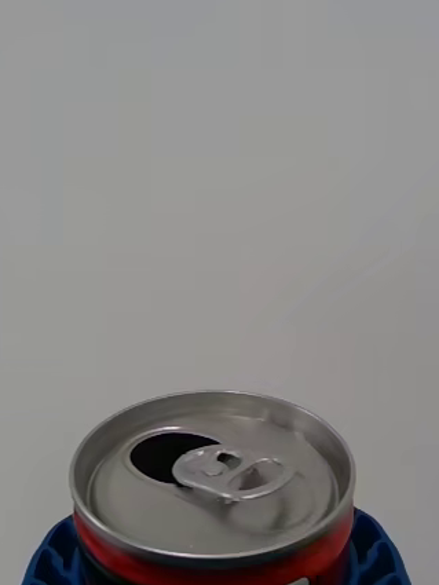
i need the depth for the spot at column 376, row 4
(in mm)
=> 232 millimeters.
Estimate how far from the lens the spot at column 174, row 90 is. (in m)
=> 0.283 meters.
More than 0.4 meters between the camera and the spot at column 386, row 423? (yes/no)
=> No.
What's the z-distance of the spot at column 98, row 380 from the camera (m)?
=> 0.344 meters.
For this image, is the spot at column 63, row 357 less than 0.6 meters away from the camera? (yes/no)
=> Yes.
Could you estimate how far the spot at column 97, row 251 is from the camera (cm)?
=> 32.5 centimeters.
